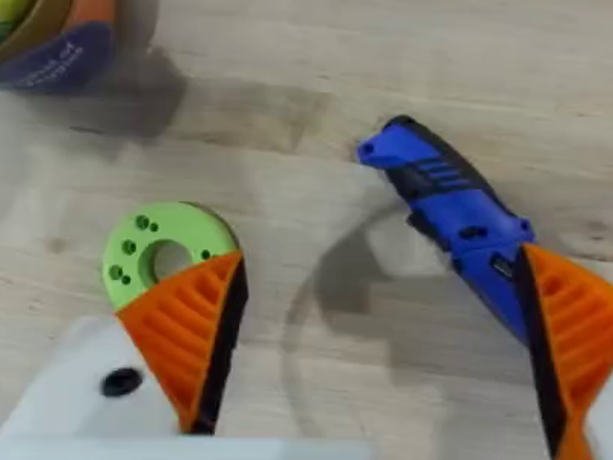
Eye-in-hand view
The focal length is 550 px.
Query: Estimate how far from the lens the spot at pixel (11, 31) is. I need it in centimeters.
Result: Its depth is about 35.2 cm.
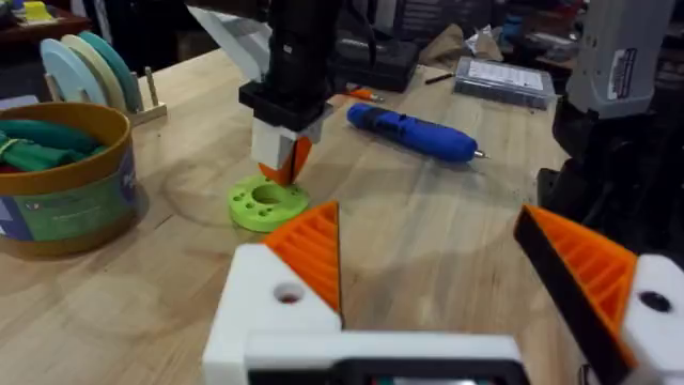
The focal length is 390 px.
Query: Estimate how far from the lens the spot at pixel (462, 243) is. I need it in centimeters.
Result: Its depth is about 42.8 cm.
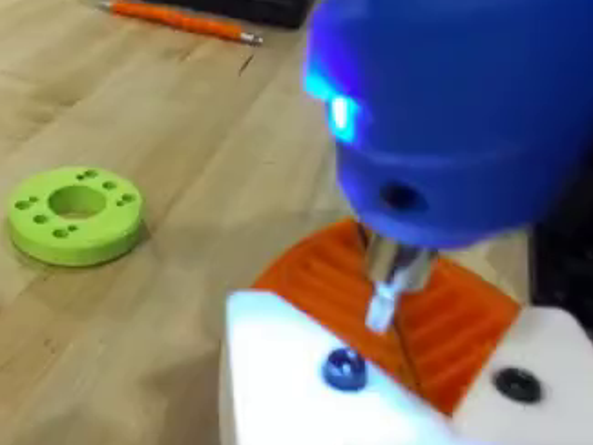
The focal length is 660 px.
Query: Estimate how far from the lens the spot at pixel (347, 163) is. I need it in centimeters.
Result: Its depth is about 10.5 cm.
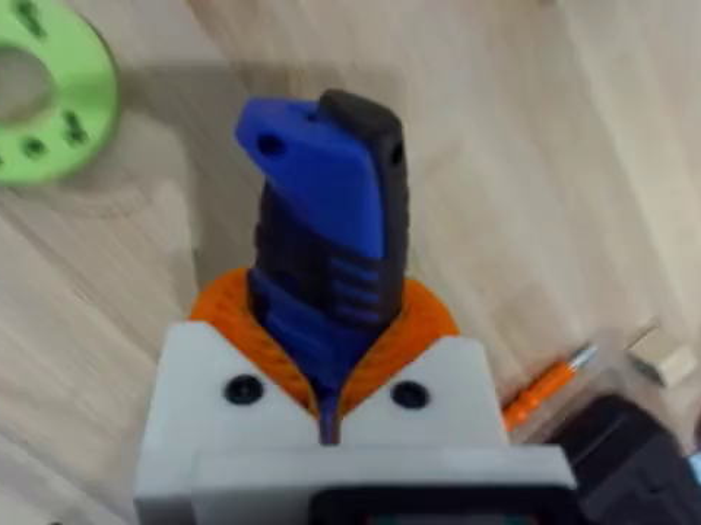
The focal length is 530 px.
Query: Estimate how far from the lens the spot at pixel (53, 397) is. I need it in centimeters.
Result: Its depth is about 29.1 cm.
